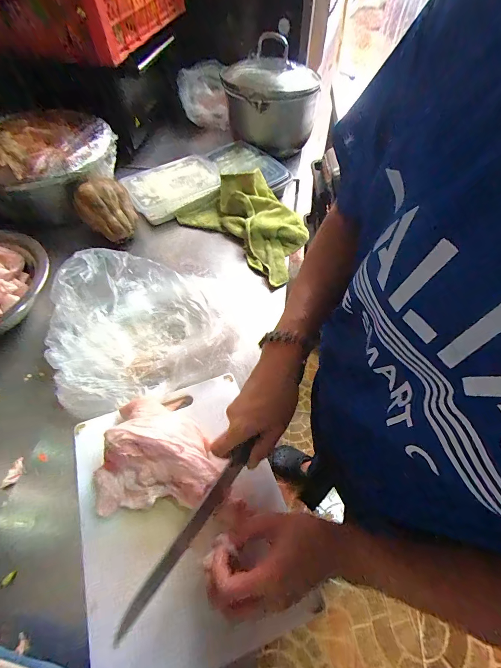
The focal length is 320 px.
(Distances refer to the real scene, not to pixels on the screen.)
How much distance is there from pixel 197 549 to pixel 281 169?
0.711 meters

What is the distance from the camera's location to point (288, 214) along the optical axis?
2.052 feet

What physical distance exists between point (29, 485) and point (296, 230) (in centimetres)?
60.6

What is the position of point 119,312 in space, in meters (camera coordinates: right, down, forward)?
(-0.211, -0.035, 0.508)

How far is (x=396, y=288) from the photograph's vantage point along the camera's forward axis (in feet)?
0.649

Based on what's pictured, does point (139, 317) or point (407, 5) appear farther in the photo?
point (407, 5)

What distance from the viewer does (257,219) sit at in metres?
0.605

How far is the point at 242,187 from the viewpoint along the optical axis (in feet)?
2.088

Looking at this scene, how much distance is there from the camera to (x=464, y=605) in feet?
0.809

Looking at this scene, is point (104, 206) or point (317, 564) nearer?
point (317, 564)

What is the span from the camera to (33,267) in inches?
20.76

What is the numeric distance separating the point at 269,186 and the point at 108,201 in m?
0.322

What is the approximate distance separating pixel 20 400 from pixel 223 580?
0.395 metres

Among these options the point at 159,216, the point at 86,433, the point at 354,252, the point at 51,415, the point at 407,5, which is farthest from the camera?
the point at 407,5

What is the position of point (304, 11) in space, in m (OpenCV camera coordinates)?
(0.148, -0.890, 0.872)

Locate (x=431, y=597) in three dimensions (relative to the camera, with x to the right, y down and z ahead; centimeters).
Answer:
(14.7, 21.4, 25.6)

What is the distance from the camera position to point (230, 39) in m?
1.043

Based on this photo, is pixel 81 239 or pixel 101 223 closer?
pixel 101 223

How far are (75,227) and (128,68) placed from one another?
1.230ft

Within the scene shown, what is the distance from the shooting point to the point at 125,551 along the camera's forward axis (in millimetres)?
329

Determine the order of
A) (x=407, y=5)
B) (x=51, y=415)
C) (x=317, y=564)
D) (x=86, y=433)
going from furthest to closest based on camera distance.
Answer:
(x=407, y=5), (x=51, y=415), (x=86, y=433), (x=317, y=564)

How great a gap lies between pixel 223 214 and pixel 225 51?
808mm

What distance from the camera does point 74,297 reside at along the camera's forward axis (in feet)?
1.549
